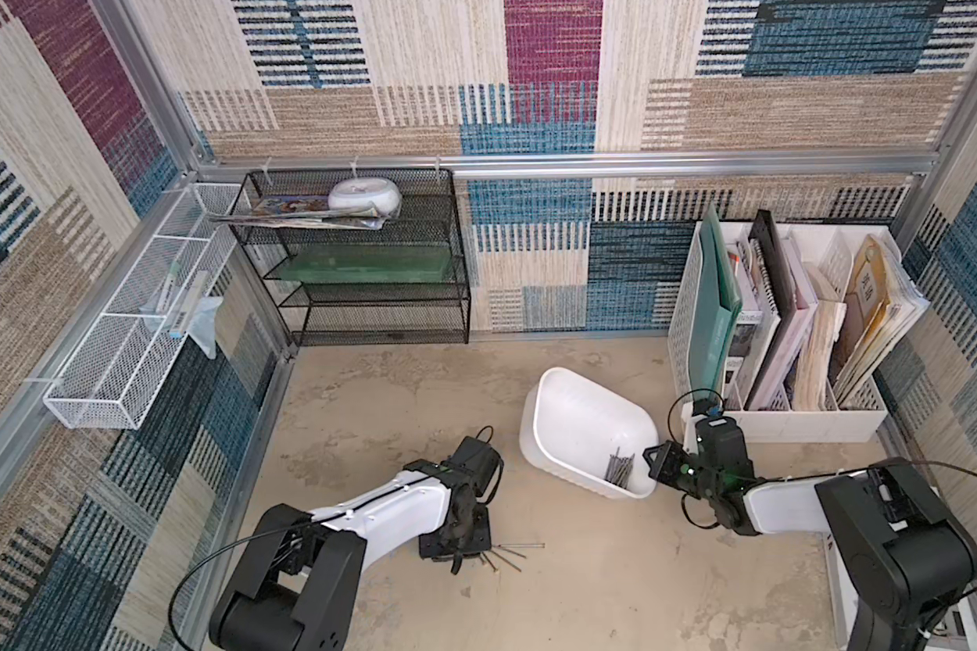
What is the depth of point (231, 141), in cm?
92.7
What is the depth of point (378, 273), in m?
0.954
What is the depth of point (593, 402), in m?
0.990
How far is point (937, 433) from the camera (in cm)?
101.5
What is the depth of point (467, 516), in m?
0.733
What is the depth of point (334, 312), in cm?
120.5
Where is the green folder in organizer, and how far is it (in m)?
(716, 301), 0.840 m
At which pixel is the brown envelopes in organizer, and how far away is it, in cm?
(885, 305), 90.7 cm
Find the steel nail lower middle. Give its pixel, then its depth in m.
(542, 600), 0.894 m
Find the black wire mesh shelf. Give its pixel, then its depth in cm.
(346, 257), 108.9 cm
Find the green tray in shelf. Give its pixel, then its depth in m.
(370, 265), 0.970 m
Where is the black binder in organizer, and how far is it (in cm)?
(764, 234), 94.3 cm
